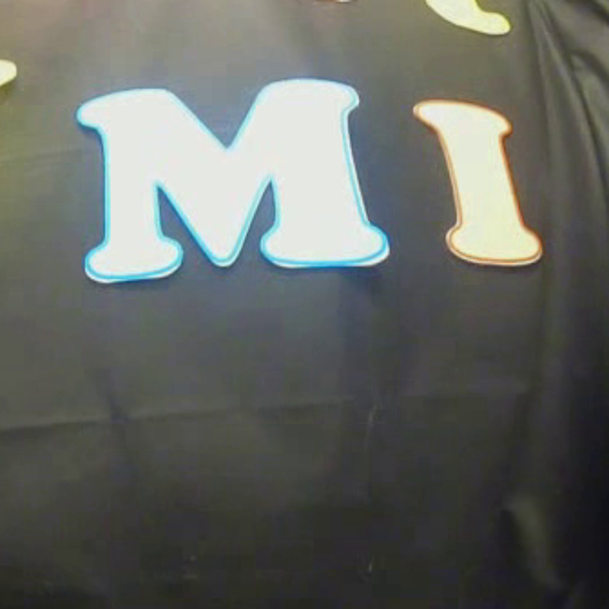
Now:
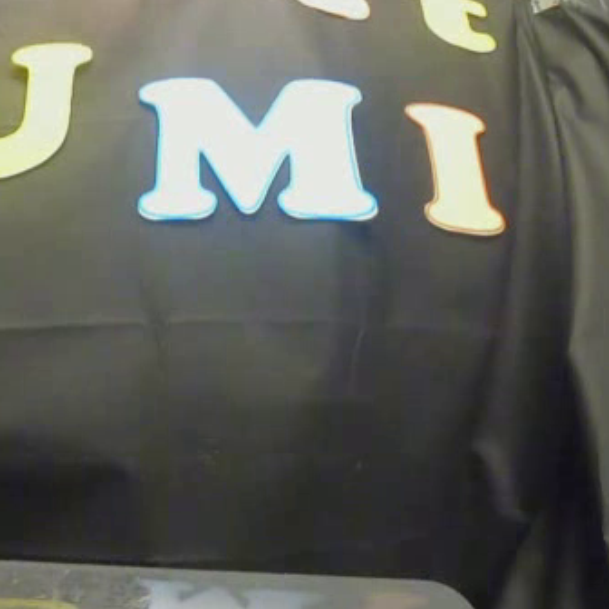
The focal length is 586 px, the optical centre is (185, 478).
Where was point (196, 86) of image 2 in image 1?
[148, 99]
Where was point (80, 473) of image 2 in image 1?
[47, 595]
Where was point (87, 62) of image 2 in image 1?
[12, 81]
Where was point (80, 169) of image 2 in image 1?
[12, 222]
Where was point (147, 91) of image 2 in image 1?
[88, 111]
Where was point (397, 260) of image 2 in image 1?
[414, 311]
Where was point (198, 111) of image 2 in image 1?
[152, 132]
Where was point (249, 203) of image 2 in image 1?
[224, 252]
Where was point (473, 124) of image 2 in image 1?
[497, 123]
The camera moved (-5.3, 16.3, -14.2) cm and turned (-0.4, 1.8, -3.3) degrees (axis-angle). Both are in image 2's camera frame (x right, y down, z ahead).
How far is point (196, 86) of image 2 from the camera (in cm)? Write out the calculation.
Match in image 1: (148, 99)
Lens distortion: too large to triangulate
Depth ~ 71.2 cm
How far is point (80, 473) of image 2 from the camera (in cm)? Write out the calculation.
Match in image 1: (47, 595)
Lens distortion: too large to triangulate
Depth ~ 85.5 cm
